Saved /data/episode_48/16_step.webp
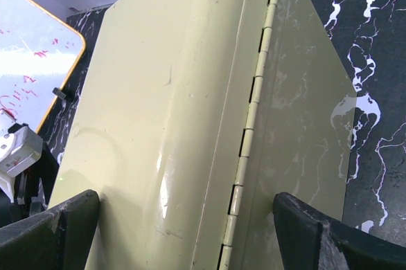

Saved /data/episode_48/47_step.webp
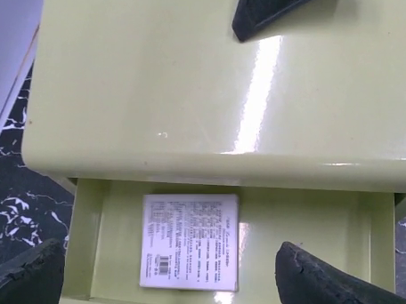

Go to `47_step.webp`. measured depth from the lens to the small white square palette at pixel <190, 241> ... 315 millimeters
